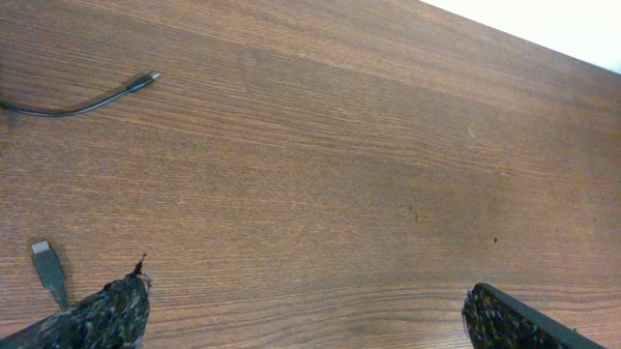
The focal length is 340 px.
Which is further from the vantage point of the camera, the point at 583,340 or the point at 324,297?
the point at 324,297

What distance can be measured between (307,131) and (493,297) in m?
0.266

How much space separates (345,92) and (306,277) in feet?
0.653

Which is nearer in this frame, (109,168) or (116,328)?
(116,328)

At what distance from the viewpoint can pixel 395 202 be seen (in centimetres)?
34.8

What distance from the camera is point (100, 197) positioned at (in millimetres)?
247

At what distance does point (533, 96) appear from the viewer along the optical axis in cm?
51.2

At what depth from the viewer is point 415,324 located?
313mm

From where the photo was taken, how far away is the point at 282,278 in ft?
0.917

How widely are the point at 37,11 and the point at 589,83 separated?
794 mm

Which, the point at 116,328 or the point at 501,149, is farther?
the point at 501,149

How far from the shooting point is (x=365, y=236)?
12.67 inches

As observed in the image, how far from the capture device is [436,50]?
0.454 m

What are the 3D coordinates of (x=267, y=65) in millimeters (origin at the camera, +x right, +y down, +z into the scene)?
(-43, -109, 340)

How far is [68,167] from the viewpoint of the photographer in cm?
24.5

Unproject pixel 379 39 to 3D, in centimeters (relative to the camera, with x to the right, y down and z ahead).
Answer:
(8.5, -16.6, 41.6)

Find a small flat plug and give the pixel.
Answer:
(48, 267)

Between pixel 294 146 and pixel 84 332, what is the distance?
0.865ft
